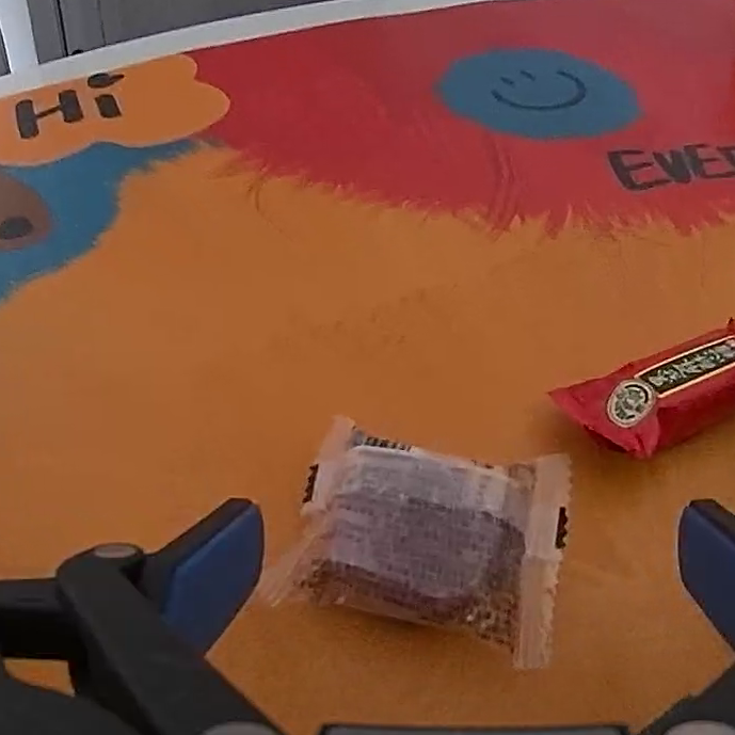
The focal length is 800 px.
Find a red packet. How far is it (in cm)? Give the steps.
Location: (673, 390)
Opposite edges: (659, 352), (693, 437)
Apparent span = √((693 - 659)² + (437 - 352)²) = 92 px
Physical span ≈ 2.6 cm
Depth = focal length · physical span / apparent span = 800 · 2.6 / 92 = 22.6 cm
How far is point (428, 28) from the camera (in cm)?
41.2
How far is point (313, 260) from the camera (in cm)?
26.5
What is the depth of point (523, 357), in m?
0.240
